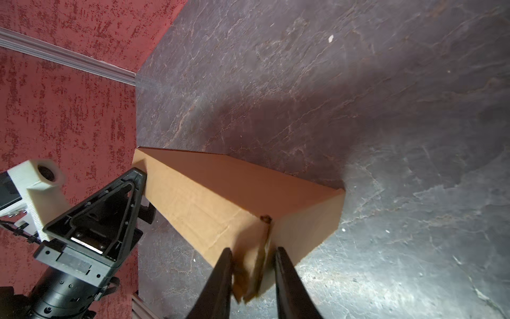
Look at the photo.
### Please say if the cardboard located at column 229, row 203 is on the left or right of the tool.
left

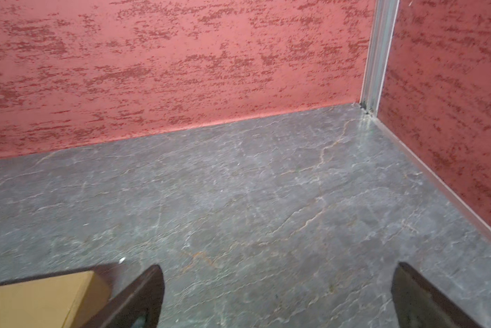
### Please say if the cardboard located at column 13, row 320 is on the left or right of the tool.
left

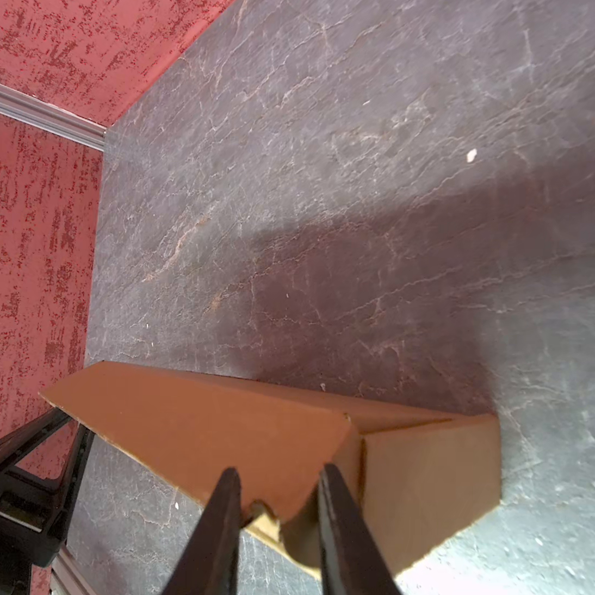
### Please say if the cardboard located at column 417, row 460 is on the left or right of the tool.
right

